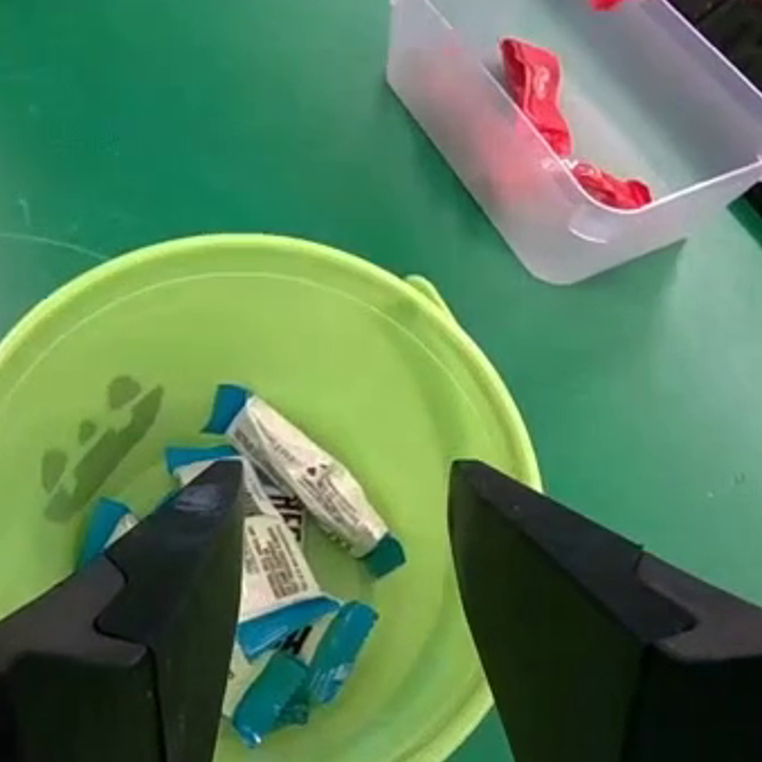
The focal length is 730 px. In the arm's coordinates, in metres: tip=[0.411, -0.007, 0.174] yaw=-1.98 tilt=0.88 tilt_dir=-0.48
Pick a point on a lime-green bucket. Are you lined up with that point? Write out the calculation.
Lime-green bucket: pixel (257, 311)
Going straight down, the gripper lands at: (293, 657)
Gap right in the image ~ -0.016 m
Gap up in the image ~ 0.094 m
Image right, in the arm's axes = (cos(yaw), sin(yaw)) = (cos(-1.98), sin(-1.98)) = (-0.398, -0.917)
Image up, in the arm's axes = (-sin(yaw), cos(yaw)) = (0.917, -0.398)
Move = gap right * image right + gap up * image up = -0.016 * (-0.398, -0.917) + 0.094 * (0.917, -0.398) = (0.093, -0.023) m
Goal = tip + move = (0.411, -0.007) + (0.093, -0.023) = (0.504, -0.030) m
Distance to move = sqrt(0.093**2 + (-0.023)**2) = 0.096 m
Lined up (within 0.02 m)? 0.096 >= 0.02, so no
